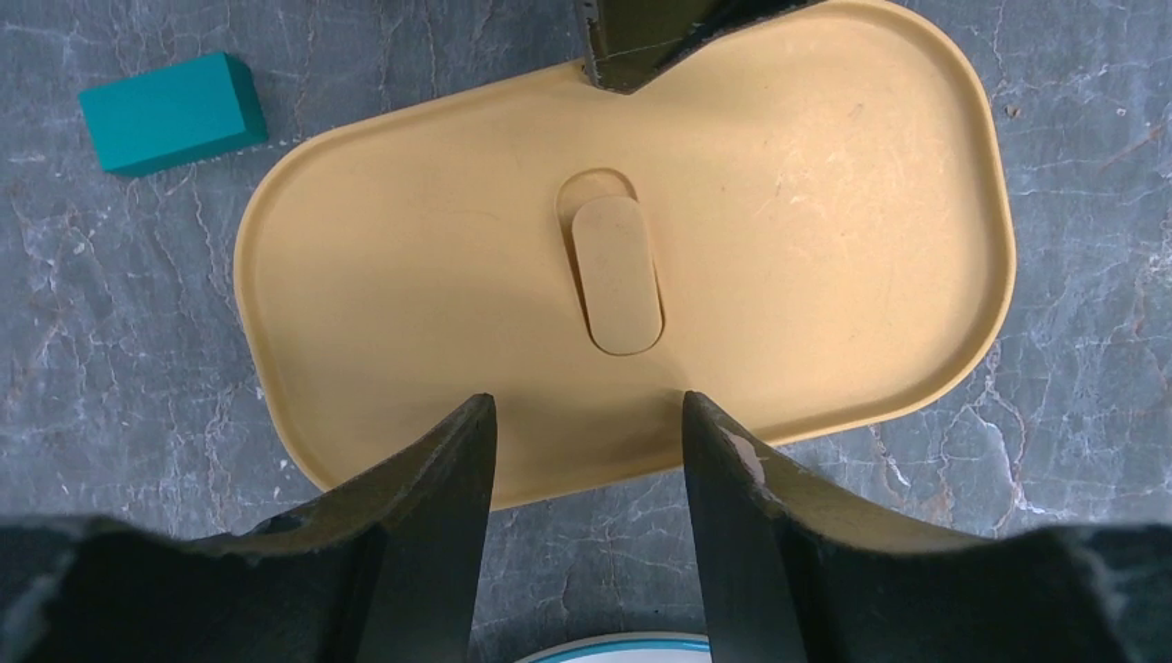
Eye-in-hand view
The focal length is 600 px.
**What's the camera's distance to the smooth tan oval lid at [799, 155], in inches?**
About 5.7 inches

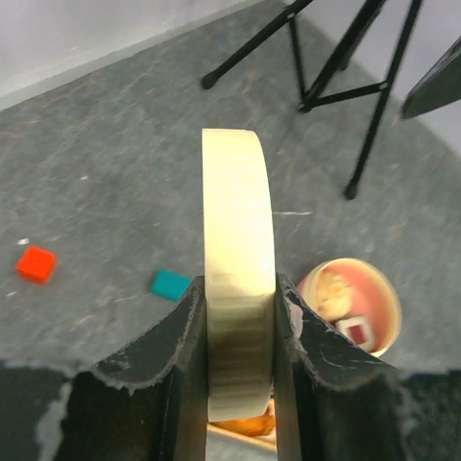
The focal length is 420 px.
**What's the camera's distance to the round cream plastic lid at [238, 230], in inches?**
About 4.8 inches

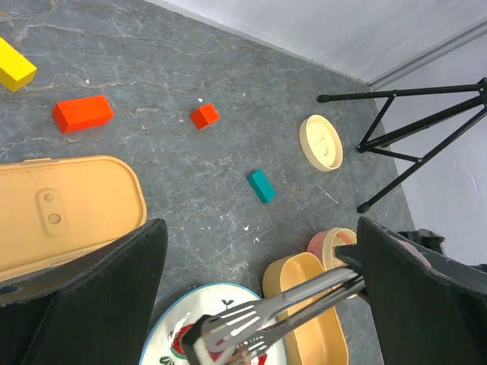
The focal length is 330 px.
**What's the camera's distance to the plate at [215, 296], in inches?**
About 15.7 inches

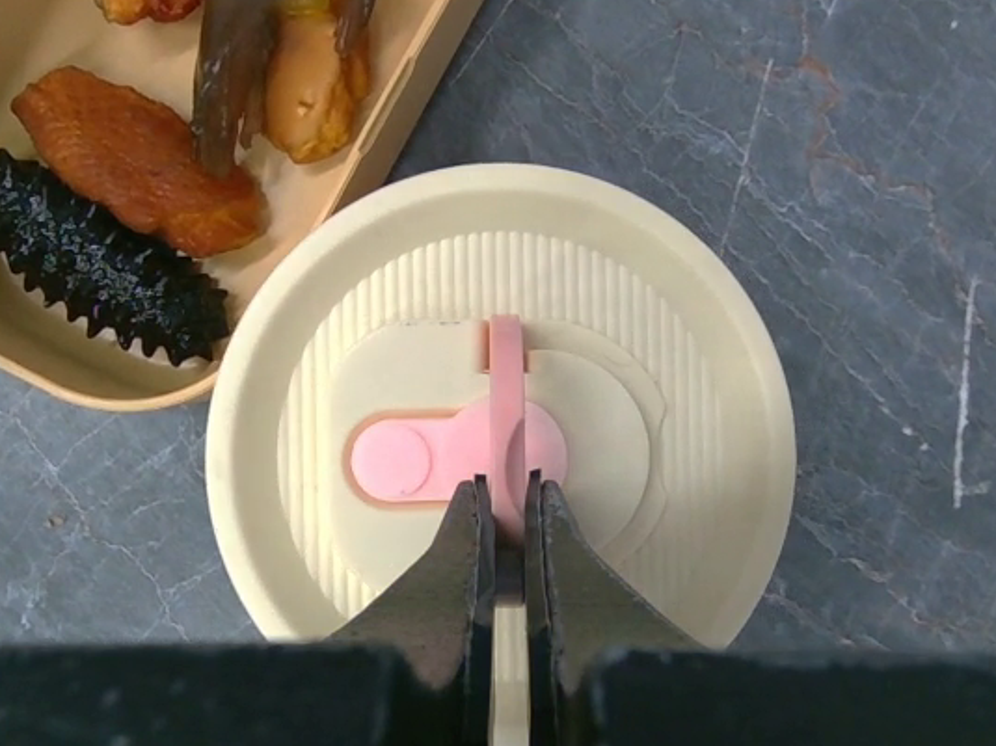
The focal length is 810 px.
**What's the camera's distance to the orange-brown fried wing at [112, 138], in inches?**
About 8.0 inches

